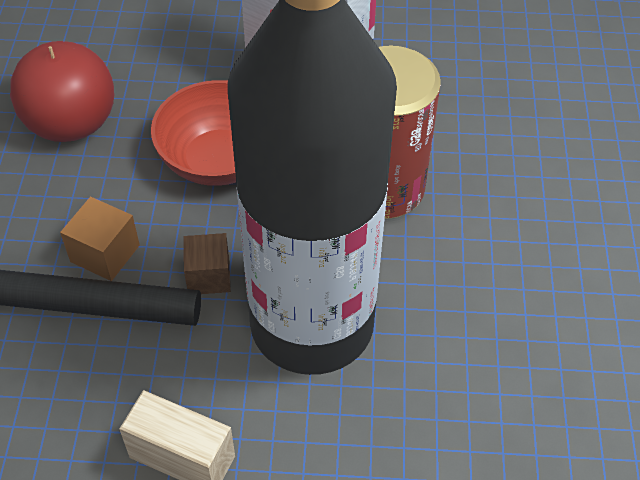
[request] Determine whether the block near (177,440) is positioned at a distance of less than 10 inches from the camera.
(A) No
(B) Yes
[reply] A
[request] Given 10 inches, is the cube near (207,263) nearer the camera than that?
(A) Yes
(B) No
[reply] B
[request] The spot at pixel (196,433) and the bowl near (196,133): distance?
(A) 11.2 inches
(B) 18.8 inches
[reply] A
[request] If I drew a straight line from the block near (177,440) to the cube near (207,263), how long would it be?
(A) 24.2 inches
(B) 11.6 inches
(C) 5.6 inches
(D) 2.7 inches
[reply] C
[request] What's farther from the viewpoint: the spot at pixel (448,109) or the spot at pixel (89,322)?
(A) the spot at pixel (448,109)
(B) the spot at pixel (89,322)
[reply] A
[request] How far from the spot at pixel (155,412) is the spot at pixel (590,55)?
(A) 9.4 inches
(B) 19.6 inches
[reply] B
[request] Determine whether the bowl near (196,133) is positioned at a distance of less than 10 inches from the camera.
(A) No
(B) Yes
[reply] A
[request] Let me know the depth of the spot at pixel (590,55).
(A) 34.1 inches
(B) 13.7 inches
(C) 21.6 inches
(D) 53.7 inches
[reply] A
